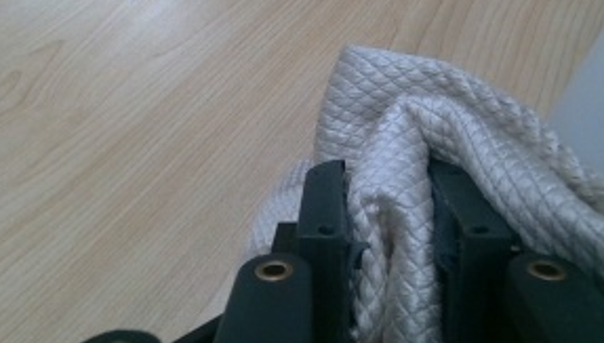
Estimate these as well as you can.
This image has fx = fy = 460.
> the cloth at [480, 154] further than 5 cm from cam
Yes.
> Compute the depth of the spot at [49, 247] in camera coordinates. Measure in cm. Digits only.
18.6
> I wonder if the spot at [205, 148] is further away from the camera than the spot at [571, 280].
Yes.
> How far away does the spot at [516, 270] sit from the point where this was shot? Measure in cm. Digits only.
6.3
> Need the closer of the spot at [217, 240] and the spot at [411, 51] to the camera.
spot at [217, 240]
